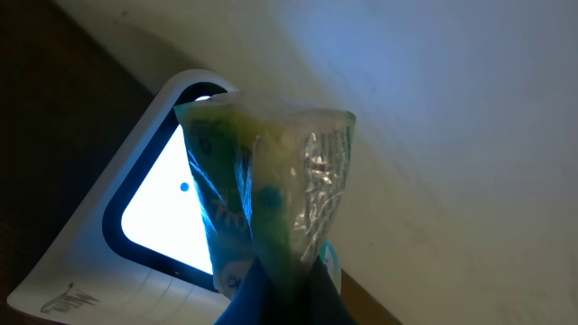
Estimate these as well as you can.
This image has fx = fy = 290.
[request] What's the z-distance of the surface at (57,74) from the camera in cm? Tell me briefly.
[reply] Close to 17.8 centimeters.
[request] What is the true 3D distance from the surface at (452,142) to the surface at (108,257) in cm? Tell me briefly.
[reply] About 19.1 centimeters.
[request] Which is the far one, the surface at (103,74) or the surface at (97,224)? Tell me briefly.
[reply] The surface at (103,74).
